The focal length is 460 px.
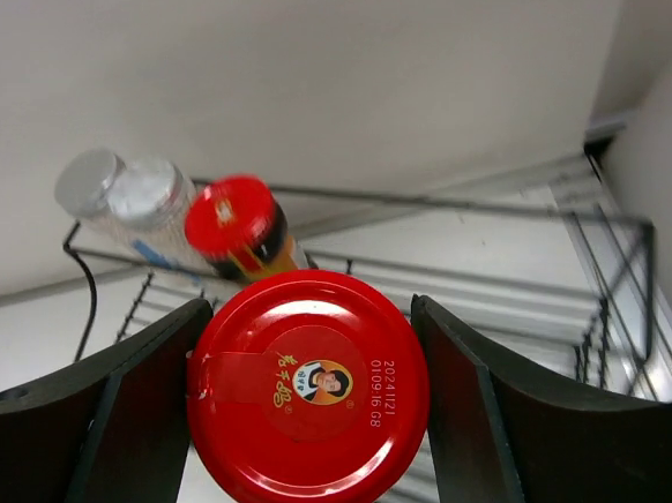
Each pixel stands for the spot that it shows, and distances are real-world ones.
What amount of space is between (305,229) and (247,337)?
524mm

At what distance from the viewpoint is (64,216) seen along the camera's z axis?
59.0 cm

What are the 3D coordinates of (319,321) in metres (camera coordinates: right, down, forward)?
(-0.004, 0.017, 0.114)

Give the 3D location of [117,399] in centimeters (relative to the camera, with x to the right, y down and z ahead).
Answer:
(-3.9, 2.6, 7.9)

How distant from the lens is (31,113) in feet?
1.467

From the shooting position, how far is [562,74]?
18.27 inches

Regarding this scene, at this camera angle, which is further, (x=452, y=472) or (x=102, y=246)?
(x=102, y=246)

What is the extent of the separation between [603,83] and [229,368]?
20.45 inches

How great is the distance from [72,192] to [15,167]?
0.796 ft

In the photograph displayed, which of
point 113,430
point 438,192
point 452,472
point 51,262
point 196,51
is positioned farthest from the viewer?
point 51,262

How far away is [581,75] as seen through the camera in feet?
1.532

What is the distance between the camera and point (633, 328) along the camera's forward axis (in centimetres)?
46.6

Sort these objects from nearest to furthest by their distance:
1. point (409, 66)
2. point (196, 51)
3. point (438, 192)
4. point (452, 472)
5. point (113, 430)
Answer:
point (113, 430)
point (452, 472)
point (196, 51)
point (409, 66)
point (438, 192)

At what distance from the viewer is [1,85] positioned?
1.370ft

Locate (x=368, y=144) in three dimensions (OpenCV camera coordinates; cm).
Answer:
(3.8, -12.4, 53.1)

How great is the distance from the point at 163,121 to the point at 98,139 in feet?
0.255

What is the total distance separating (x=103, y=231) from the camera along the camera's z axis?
36.3 centimetres

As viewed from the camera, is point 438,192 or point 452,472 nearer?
point 452,472

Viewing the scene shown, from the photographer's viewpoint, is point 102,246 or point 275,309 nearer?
point 275,309

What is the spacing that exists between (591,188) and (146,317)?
60.7 centimetres

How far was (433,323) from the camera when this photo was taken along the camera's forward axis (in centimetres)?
11.7

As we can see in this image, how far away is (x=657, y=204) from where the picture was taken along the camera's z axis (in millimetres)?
495

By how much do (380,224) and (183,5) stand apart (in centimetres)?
34.4
